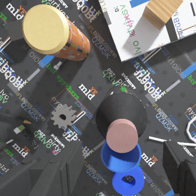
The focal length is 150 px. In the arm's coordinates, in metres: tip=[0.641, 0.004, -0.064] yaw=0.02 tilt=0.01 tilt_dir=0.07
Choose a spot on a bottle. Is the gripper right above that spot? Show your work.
Bottle: at (121, 109)
Spot straight below the gripper: (122, 136)
Offset right in the picture ~ -0.001 m
Offset up in the picture ~ 0.018 m
Picture right, in the arm's axes = (cos(yaw), sin(yaw)) = (cos(0.02), sin(0.02)) = (1.000, 0.020)
Picture up, in the arm's axes = (-sin(yaw), cos(yaw)) = (-0.020, 1.000)
Move = offset right * picture right + offset up * picture up = -0.001 * (1.000, 0.020) + 0.018 * (-0.020, 1.000) = (-0.001, 0.018) m
New position = tip + move = (0.641, 0.004) + (-0.001, 0.018) = (0.640, 0.022) m
Distance to move = sqrt((-0.001)**2 + 0.018**2) = 0.018 m
Lined up (within 0.02 m)? 0.018 < 0.02, so yes
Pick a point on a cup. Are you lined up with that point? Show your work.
Cup: at (120, 159)
Spot straight below the gripper: (122, 136)
Offset right in the picture ~ -0.003 m
Offset up in the picture ~ -0.103 m
Picture right, in the arm's axes = (cos(yaw), sin(yaw)) = (cos(0.02), sin(0.02)) = (1.000, 0.020)
Picture up, in the arm's axes = (-sin(yaw), cos(yaw)) = (-0.020, 1.000)
Move = offset right * picture right + offset up * picture up = -0.003 * (1.000, 0.020) + (-0.103) * (-0.020, 1.000) = (-0.001, -0.103) m
New position = tip + move = (0.641, 0.004) + (-0.001, -0.103) = (0.640, -0.099) m
Distance to move = sqrt((-0.001)**2 + (-0.103)**2) = 0.103 m
Lined up (within 0.02 m)? 0.103 >= 0.02, so no
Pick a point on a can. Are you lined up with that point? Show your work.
Can: at (54, 33)
Spot straight below the gripper: (122, 136)
Offset right in the picture ~ -0.074 m
Offset up in the picture ~ 0.101 m
Picture right, in the arm's axes = (cos(yaw), sin(yaw)) = (cos(0.02), sin(0.02)) = (1.000, 0.020)
Picture up, in the arm's axes = (-sin(yaw), cos(yaw)) = (-0.020, 1.000)
Move = offset right * picture right + offset up * picture up = -0.074 * (1.000, 0.020) + 0.101 * (-0.020, 1.000) = (-0.076, 0.100) m
New position = tip + move = (0.641, 0.004) + (-0.076, 0.100) = (0.565, 0.104) m
Distance to move = sqrt((-0.076)**2 + 0.100**2) = 0.126 m
Lined up (within 0.02 m)? 0.126 >= 0.02, so no
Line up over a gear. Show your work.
Gear: at (60, 117)
Spot straight below the gripper: (122, 136)
Offset right in the picture ~ -0.124 m
Offset up in the picture ~ -0.033 m (measured in the arm's xy plane; from this camera angle, the point appears above the landing spot)
Picture right, in the arm's axes = (cos(yaw), sin(yaw)) = (cos(0.02), sin(0.02)) = (1.000, 0.020)
Picture up, in the arm's axes = (-sin(yaw), cos(yaw)) = (-0.020, 1.000)
Move = offset right * picture right + offset up * picture up = -0.124 * (1.000, 0.020) + (-0.033) * (-0.020, 1.000) = (-0.123, -0.035) m
New position = tip + move = (0.641, 0.004) + (-0.123, -0.035) = (0.518, -0.031) m
Distance to move = sqrt((-0.123)**2 + (-0.035)**2) = 0.128 m
Lined up to begin with (within 0.02 m)? 0.128 >= 0.02, so no
